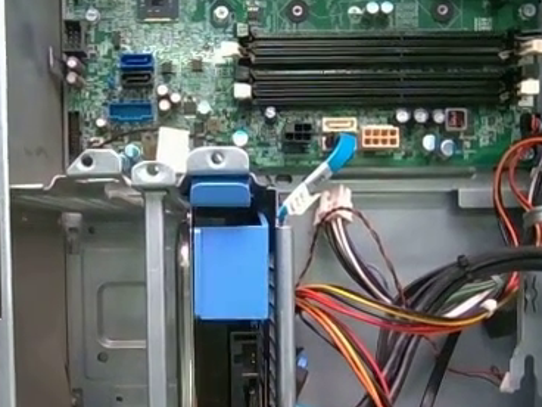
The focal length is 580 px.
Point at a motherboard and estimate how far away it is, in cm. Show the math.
Position in the image: (264, 25)
Opposite edges: (64, 36), (529, 36)
Apparent size = 529 - 64 = 465 px
Physical size ~ 23.7 cm
Distance from the camera = focal length * physical size / apparent size = 580 * 23.7 / 465 = 29.6 cm
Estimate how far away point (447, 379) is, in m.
0.327
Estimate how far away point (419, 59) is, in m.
0.299
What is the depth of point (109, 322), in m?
0.324
